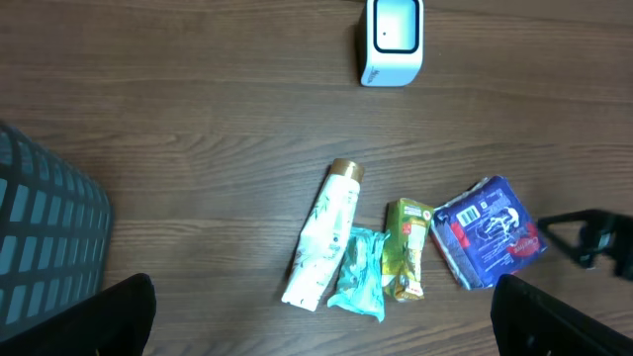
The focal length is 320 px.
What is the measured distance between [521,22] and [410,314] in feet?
1.902

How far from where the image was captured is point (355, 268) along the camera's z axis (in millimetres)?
433

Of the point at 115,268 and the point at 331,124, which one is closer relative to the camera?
the point at 115,268

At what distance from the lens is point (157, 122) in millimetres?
466

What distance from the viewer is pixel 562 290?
1.677 feet

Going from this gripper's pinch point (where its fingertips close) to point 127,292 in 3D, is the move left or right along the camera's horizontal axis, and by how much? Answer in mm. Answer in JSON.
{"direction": "left", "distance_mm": 49}

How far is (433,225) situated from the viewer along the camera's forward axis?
0.472 m

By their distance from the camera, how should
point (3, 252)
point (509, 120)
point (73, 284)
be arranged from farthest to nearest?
point (509, 120), point (73, 284), point (3, 252)

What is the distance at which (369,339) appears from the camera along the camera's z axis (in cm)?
45.1

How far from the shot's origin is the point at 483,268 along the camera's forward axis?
1.379ft

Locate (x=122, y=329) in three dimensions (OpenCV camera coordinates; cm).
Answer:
(-5.0, 3.9, 8.2)

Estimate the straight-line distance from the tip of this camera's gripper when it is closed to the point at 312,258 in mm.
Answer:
334

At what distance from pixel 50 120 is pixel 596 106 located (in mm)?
912

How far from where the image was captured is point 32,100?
1.460 ft

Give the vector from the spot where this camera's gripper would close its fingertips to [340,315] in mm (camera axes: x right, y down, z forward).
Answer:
(32, 160, 356)

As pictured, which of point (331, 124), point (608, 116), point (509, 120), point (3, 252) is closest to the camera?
point (3, 252)

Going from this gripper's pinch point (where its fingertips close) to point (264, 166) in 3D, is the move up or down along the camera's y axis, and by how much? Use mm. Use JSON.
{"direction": "up", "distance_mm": 52}

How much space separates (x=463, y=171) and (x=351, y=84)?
0.233m

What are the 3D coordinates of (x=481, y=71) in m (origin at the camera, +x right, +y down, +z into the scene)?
(0.292, -0.192, 0.573)

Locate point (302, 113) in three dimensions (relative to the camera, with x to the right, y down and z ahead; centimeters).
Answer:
(-2.6, -10.3, 50.4)

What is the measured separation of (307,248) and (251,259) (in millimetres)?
82

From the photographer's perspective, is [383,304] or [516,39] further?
[516,39]

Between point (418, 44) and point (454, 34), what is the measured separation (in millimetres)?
150

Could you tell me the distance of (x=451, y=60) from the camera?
0.567 metres

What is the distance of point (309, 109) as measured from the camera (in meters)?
0.507

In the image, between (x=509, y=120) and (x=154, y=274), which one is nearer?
(x=154, y=274)

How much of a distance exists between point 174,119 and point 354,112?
27.4cm
